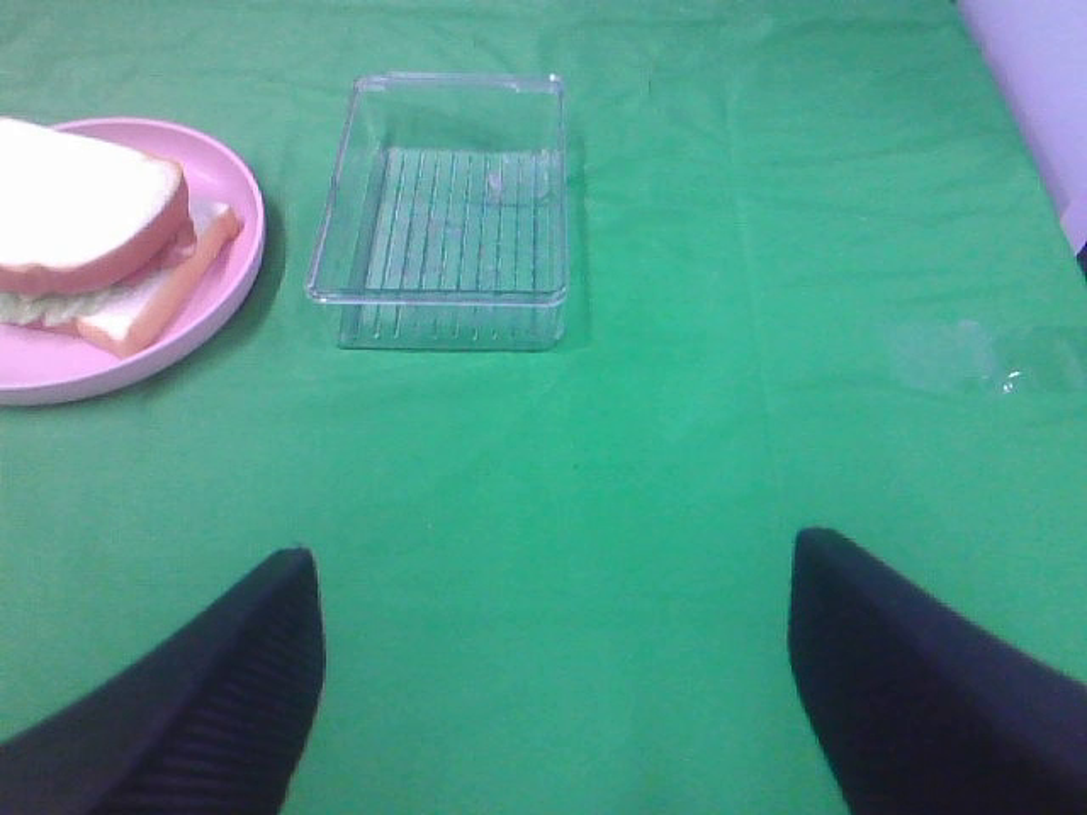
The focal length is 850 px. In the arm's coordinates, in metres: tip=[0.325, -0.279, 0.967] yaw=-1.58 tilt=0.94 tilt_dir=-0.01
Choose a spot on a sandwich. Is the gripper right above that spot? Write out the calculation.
Sandwich: at (107, 245)
Going straight down, the gripper lands at: (525, 804)
Offset right in the image ≈ -0.215 m
Offset up in the image ≈ 0.255 m
Image right, in the arm's axes = (cos(yaw), sin(yaw)) = (cos(-1.58), sin(-1.58)) = (-0.009, -1.000)
Image up, in the arm's axes = (-sin(yaw), cos(yaw)) = (1.000, -0.009)
Move = offset right × image right + offset up × image up = -0.215 × (-0.009, -1.000) + 0.255 × (1.000, -0.009) = (0.257, 0.213) m
New position = tip + move = (0.325, -0.279) + (0.257, 0.213) = (0.582, -0.066) m
Length of the move = √(0.257² + 0.213²) = 0.334 m
Lined up (within 0.02 m)? 0.334 ≥ 0.02, so no
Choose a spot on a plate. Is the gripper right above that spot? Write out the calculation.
Plate: at (46, 365)
Going straight down, the gripper lands at: (525, 804)
Offset right in the image ≈ -0.247 m
Offset up in the image ≈ 0.205 m
Image right, in the arm's axes = (cos(yaw), sin(yaw)) = (cos(-1.58), sin(-1.58)) = (-0.009, -1.000)
Image up, in the arm's axes = (-sin(yaw), cos(yaw)) = (1.000, -0.009)
Move = offset right × image right + offset up × image up = -0.247 × (-0.009, -1.000) + 0.205 × (1.000, -0.009) = (0.207, 0.245) m
New position = tip + move = (0.325, -0.279) + (0.207, 0.245) = (0.532, -0.034) m
Length of the move = √(0.207² + 0.245²) = 0.321 m
Lined up (within 0.02 m)? 0.321 ≥ 0.02, so no
